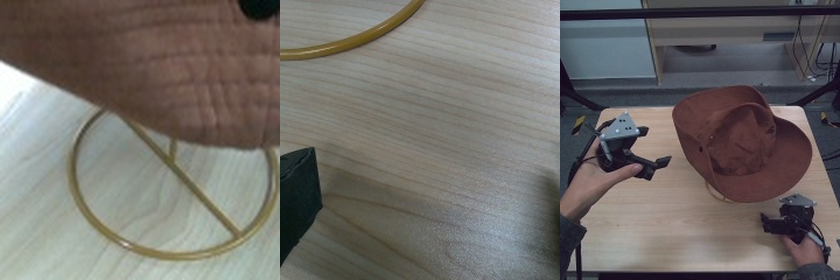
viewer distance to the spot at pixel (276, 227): 40 centimetres.
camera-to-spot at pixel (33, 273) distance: 37 centimetres.
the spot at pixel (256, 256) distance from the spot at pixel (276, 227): 3 centimetres.
